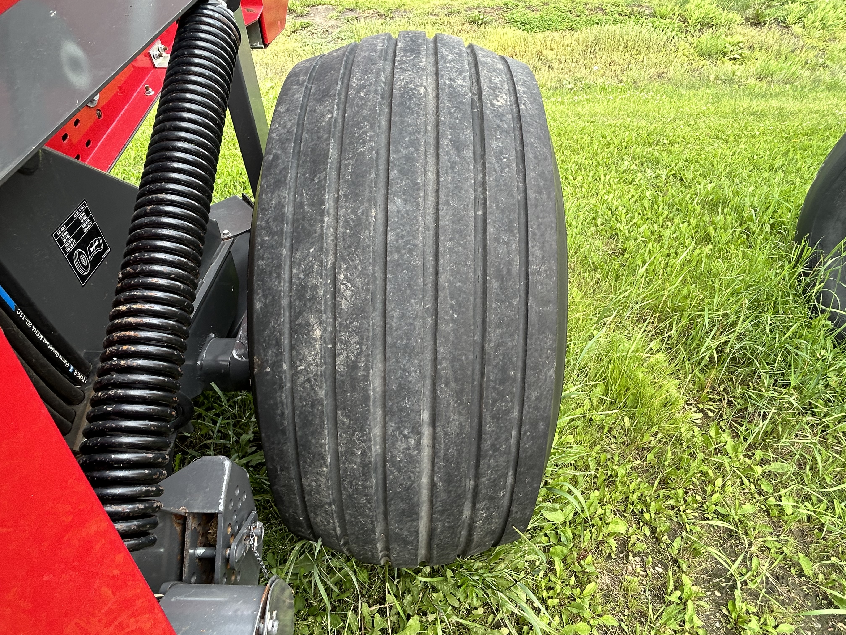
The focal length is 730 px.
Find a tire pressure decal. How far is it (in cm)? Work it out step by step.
Pixel: (81, 242)
Endpoints: (80, 203), (87, 281)
Size in the image = √((87 - 80)² + (281 - 203)²) = 78 px
Actual size ≈ 11.0 cm
Distance = focal length × actual size / size in the image = 730 × 11.0 / 78 = 102.9 cm
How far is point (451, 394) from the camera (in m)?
0.86
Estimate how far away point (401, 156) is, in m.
0.89
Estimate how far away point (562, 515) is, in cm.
121.2
